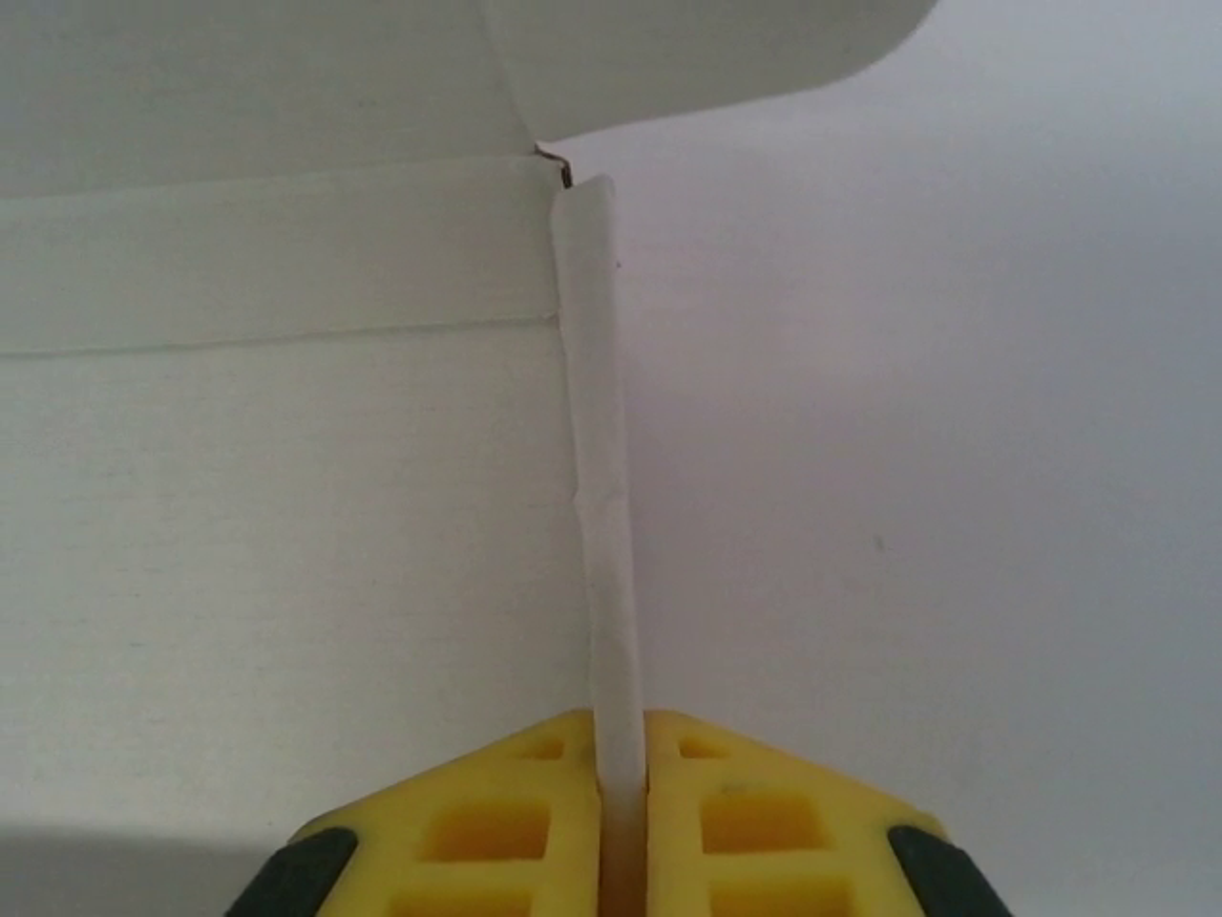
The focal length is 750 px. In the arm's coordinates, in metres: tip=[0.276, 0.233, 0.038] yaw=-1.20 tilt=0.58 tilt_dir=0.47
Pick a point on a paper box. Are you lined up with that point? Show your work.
Paper box: pixel (289, 554)
Going straight down, the gripper lands at: (622, 741)
Offset right in the image ~ -0.050 m
Offset up in the image ~ 0.024 m
Image right, in the arm's axes = (cos(yaw), sin(yaw)) = (cos(-1.20), sin(-1.20)) = (0.362, -0.932)
Image up, in the arm's axes = (-sin(yaw), cos(yaw)) = (0.932, 0.362)
Move = offset right * image right + offset up * image up = -0.050 * (0.362, -0.932) + 0.024 * (0.932, 0.362) = (0.004, 0.055) m
Goal = tip + move = (0.276, 0.233) + (0.004, 0.055) = (0.280, 0.288) m
Length of the move = sqrt(0.004**2 + 0.055**2) = 0.055 m
Lined up (within 0.02 m)? 0.055 >= 0.02, so no
